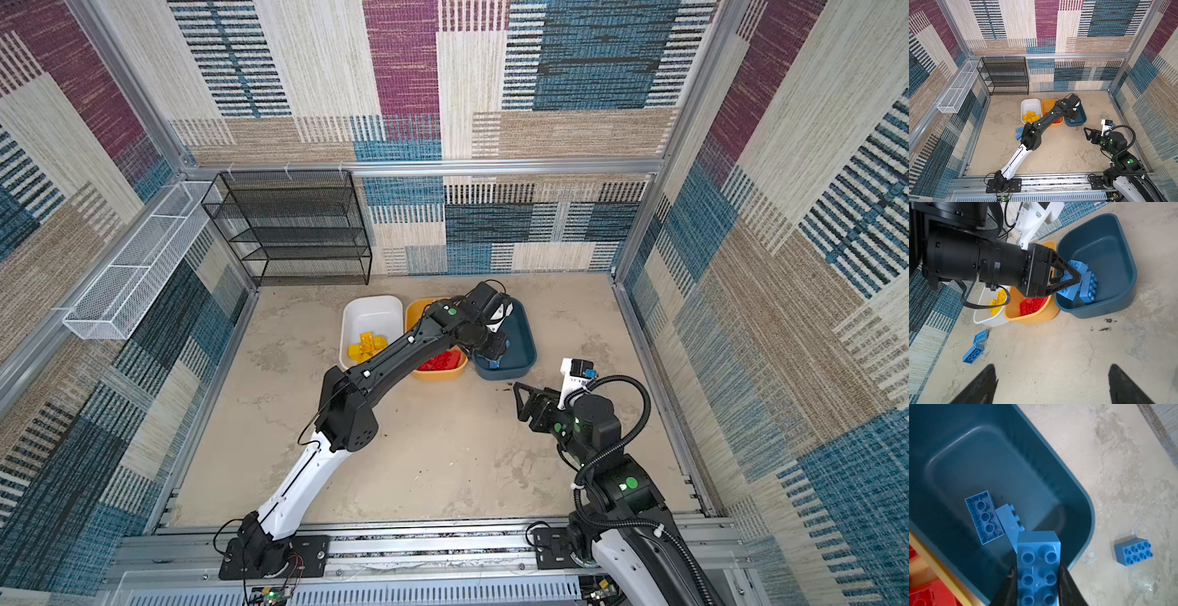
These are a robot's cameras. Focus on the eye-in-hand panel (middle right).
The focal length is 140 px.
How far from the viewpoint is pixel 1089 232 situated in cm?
38.7

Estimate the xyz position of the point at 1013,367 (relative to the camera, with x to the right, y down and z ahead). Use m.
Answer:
(-0.078, 0.156, 0.392)

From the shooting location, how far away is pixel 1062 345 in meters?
0.331

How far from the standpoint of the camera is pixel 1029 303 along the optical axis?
1.387 ft

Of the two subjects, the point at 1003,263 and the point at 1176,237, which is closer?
the point at 1003,263

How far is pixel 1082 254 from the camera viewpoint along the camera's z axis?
0.417 metres

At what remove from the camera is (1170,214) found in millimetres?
305

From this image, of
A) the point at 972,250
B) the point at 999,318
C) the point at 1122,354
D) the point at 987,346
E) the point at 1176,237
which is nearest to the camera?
the point at 972,250

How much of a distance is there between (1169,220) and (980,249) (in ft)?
1.322

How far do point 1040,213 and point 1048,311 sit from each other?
7.72 inches

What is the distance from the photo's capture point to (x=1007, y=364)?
0.410 meters

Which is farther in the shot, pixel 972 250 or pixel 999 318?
pixel 999 318

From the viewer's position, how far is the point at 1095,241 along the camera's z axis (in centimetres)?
40.1

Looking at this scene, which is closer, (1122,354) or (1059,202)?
(1059,202)

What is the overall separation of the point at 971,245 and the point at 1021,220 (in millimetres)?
90

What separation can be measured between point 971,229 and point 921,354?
0.777 meters

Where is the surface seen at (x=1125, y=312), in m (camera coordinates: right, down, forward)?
(0.163, 0.018, 0.274)

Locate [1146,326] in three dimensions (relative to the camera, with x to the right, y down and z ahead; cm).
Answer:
(18.2, 3.9, 24.5)

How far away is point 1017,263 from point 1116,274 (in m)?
0.238

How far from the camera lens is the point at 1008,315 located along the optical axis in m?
0.407

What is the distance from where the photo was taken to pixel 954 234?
165 mm

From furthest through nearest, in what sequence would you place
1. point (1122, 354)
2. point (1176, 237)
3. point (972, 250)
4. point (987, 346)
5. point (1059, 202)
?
point (987, 346)
point (1176, 237)
point (1122, 354)
point (1059, 202)
point (972, 250)

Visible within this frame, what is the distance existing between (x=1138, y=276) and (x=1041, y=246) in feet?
0.746
